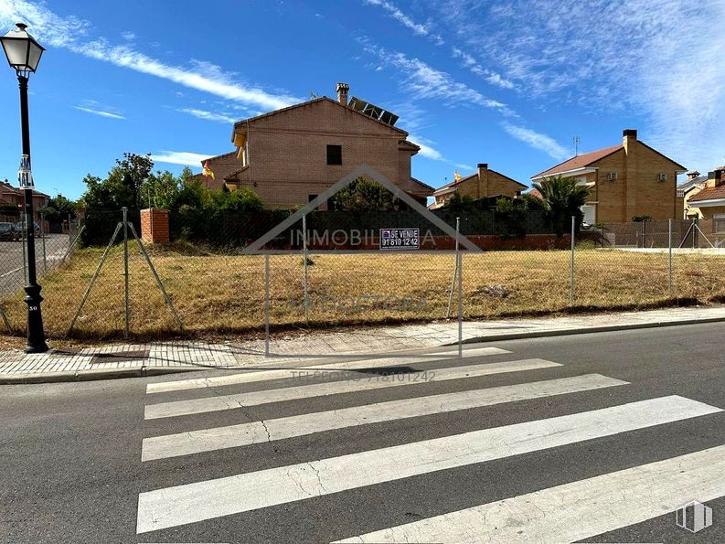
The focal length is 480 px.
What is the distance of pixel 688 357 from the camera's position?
6.77 m

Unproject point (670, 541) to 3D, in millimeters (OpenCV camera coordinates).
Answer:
(1691, 1481, 2637)

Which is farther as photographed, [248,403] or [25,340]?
[25,340]

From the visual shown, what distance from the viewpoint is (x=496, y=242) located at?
28938mm

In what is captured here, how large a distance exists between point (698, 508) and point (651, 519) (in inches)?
15.3

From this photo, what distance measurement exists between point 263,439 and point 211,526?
49.6 inches

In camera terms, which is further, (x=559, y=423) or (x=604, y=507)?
(x=559, y=423)

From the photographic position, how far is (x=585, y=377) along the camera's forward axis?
5793 millimetres

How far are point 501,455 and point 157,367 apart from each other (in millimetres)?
4807

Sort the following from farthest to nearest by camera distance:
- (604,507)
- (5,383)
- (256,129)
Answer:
(256,129) → (5,383) → (604,507)

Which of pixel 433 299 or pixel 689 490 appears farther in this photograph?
pixel 433 299

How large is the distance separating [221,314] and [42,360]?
311 centimetres

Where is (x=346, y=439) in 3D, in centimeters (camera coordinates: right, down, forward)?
(-13, 141, 406)

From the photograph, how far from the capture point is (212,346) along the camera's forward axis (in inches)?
311

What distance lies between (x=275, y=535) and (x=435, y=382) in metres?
3.27

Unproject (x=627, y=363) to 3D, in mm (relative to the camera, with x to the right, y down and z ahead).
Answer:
(3554, 1225, 6438)

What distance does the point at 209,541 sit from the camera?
2682 millimetres

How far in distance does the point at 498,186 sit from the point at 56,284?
46760 millimetres

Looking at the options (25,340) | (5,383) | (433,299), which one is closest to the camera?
(5,383)

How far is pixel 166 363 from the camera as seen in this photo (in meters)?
6.75

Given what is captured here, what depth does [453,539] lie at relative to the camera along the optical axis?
8.76 ft

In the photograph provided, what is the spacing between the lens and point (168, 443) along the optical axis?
13.2 ft

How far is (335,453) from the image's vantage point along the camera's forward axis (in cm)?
377
